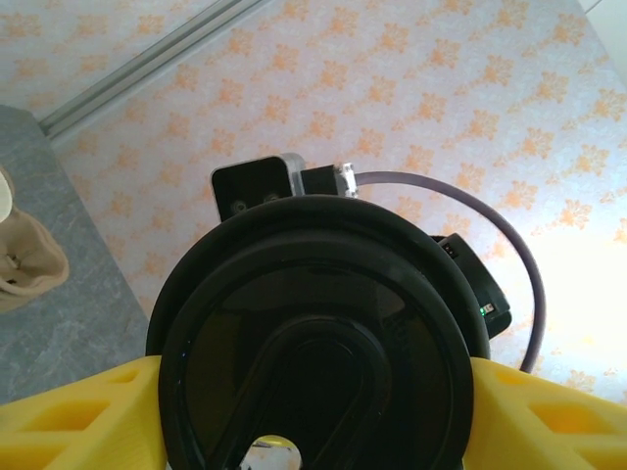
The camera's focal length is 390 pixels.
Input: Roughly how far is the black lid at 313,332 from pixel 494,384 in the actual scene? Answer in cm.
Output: 3.7 cm
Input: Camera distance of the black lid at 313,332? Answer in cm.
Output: 8.1 cm
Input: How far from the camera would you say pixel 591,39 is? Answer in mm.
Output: 639 mm
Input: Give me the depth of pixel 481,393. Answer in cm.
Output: 7.8 cm
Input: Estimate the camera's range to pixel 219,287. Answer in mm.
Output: 81 mm
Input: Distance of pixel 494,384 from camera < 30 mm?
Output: No
